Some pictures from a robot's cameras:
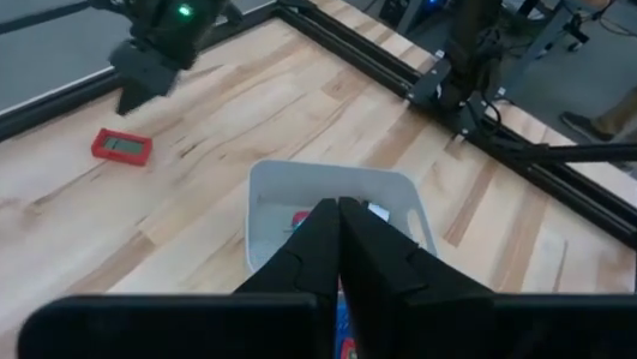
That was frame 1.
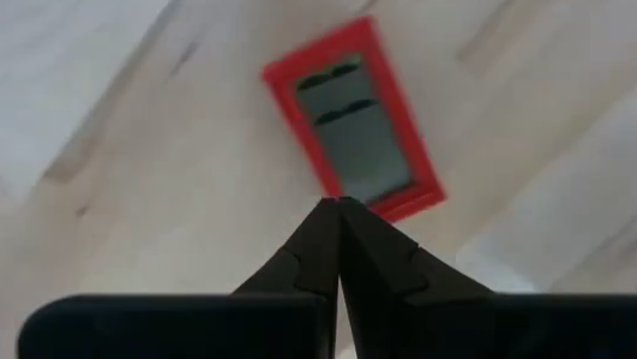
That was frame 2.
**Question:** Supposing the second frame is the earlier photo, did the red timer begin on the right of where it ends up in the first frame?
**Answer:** yes

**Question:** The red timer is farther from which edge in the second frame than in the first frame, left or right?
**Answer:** left

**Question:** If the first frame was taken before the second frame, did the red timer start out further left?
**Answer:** yes

